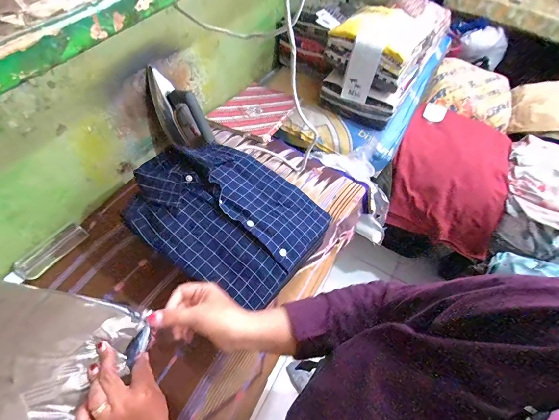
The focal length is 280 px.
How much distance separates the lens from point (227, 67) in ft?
2.940

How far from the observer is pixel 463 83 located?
1.334 metres

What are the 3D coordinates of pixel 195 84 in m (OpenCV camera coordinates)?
(-0.237, -0.355, 0.780)

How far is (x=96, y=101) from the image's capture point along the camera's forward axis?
57.0 centimetres

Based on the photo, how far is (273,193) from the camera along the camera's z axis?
547 mm

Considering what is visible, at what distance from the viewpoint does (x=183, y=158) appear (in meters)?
0.545

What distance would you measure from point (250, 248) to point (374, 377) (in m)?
0.258

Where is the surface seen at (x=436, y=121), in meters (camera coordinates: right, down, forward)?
(0.681, -0.383, 1.198)

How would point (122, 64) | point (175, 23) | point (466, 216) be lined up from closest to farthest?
point (122, 64) → point (175, 23) → point (466, 216)

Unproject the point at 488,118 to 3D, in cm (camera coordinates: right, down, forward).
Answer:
(96.0, -41.9, 127.3)

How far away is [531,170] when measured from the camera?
40.45 inches

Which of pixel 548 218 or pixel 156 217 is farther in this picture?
pixel 548 218

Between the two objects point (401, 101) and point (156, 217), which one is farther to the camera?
point (401, 101)

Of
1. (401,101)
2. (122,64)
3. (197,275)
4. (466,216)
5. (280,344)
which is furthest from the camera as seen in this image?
(466,216)

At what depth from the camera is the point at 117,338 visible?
0.392m

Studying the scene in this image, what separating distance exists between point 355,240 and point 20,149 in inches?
52.40

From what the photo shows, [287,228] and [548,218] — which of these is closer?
[287,228]

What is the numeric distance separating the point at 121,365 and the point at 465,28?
221.6cm

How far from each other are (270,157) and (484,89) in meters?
1.218

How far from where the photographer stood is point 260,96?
1.016 meters

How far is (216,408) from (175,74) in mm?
740

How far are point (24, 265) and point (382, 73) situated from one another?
0.986 m

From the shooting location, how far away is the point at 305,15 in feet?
3.079
